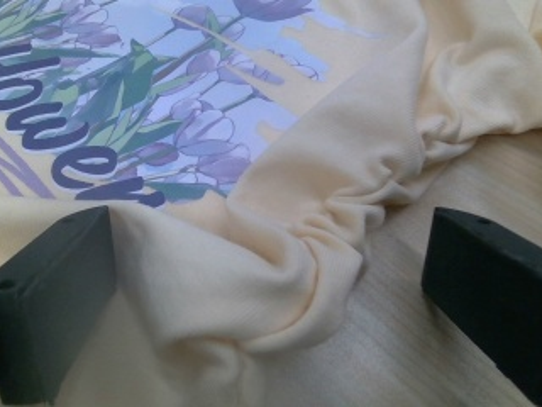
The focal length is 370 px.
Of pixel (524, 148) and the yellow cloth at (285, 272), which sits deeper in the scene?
pixel (524, 148)

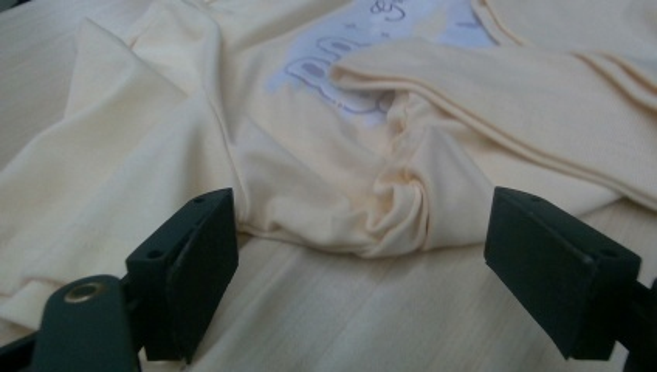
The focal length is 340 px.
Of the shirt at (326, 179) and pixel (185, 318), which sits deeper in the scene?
shirt at (326, 179)

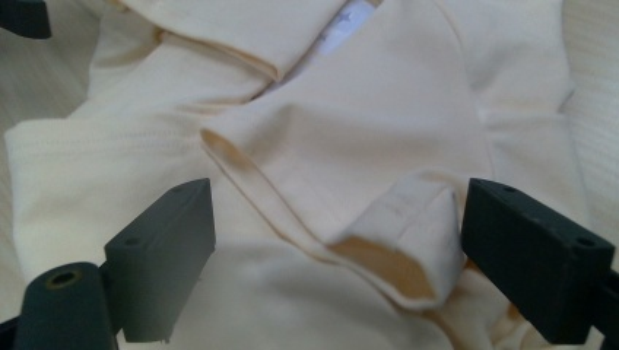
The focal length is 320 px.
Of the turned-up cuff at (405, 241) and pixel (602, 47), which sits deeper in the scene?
pixel (602, 47)

